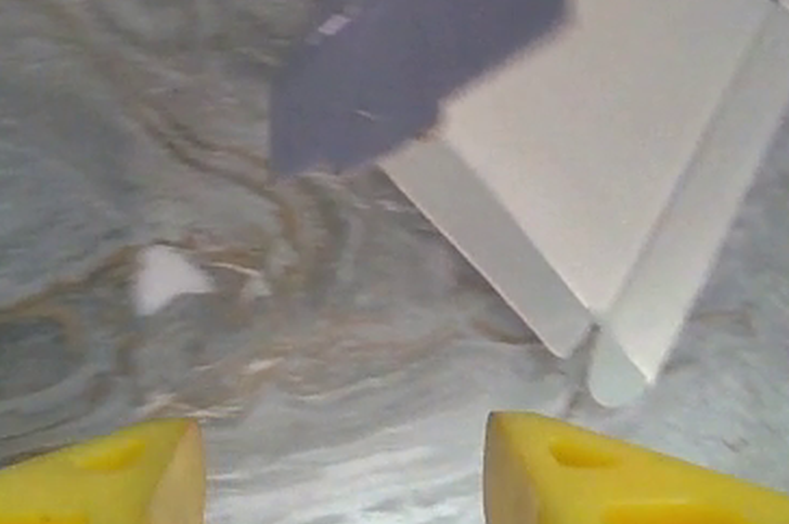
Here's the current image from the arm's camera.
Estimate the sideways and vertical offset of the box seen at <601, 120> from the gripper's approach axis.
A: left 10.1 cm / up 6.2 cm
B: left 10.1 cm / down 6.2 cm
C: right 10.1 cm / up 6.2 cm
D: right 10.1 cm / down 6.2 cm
D
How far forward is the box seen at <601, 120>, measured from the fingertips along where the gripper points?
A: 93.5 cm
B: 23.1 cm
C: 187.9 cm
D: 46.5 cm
B
